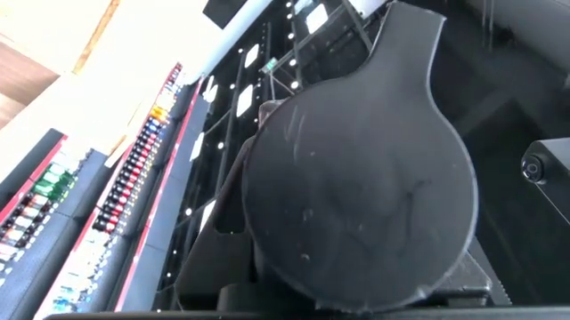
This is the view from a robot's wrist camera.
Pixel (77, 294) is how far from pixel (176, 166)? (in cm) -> Best guess: 146.9 cm.
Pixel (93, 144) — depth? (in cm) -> Around 83.2 cm.
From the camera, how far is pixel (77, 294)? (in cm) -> About 201.6 cm from the camera.
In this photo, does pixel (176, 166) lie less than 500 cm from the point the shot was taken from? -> yep
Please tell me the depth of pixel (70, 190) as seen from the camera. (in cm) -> About 234.1 cm.
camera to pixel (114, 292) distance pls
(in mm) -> About 2203 mm from the camera.
